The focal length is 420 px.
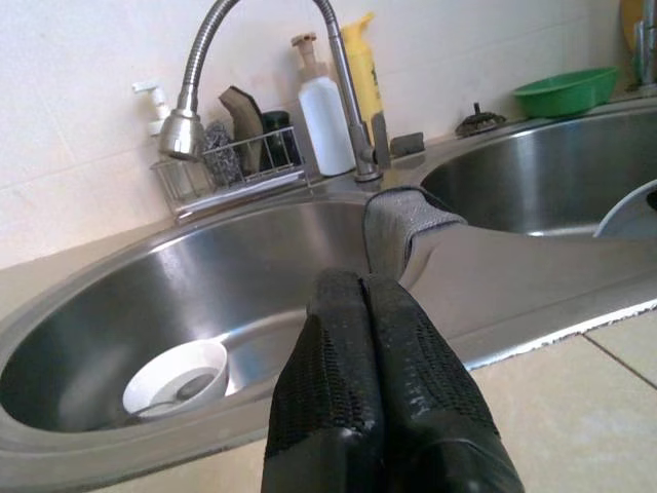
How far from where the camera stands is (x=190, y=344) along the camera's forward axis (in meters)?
0.498

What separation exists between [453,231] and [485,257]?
58 millimetres

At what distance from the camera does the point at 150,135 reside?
54.3 cm

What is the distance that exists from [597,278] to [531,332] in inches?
2.36

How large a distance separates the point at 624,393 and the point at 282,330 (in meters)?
0.437

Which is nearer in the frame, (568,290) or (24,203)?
(568,290)

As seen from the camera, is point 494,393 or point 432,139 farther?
point 432,139

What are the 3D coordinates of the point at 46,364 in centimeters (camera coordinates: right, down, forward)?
(-25.5, 10.6, 37.4)

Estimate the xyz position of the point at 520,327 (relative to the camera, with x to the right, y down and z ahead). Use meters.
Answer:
(0.090, 0.039, 0.198)

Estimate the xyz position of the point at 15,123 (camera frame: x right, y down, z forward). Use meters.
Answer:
(-0.414, -0.159, 0.549)

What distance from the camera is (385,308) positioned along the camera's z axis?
76 millimetres

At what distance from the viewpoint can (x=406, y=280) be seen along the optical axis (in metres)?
0.287

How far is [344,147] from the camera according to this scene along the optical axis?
0.572m

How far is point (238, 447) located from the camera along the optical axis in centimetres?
17.7

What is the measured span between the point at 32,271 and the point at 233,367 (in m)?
0.303

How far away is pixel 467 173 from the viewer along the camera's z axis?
1.825 ft

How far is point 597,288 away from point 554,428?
0.320ft

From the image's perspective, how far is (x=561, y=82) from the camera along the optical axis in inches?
25.32

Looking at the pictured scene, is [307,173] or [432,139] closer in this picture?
[307,173]

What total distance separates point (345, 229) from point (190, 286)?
0.209m

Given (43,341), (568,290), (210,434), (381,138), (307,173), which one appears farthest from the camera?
(307,173)

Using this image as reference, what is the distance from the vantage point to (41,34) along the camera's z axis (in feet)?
1.718

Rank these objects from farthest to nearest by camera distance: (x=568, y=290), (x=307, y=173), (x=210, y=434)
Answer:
(x=307, y=173) > (x=568, y=290) > (x=210, y=434)
